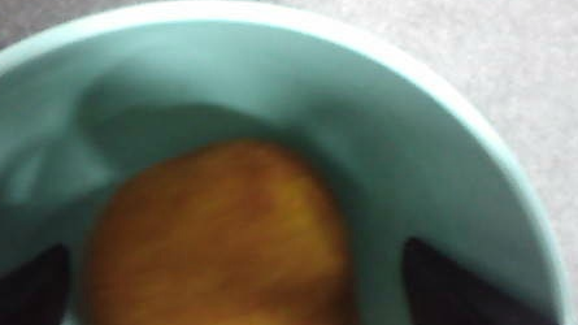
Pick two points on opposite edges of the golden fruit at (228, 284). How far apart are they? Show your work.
Real size ~ 5.2 cm
Edge pixels: (81, 284), (352, 284)
Apparent size = 352 - 81 = 271 px
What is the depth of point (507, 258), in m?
0.102
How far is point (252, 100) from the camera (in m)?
0.123
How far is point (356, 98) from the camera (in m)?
0.106
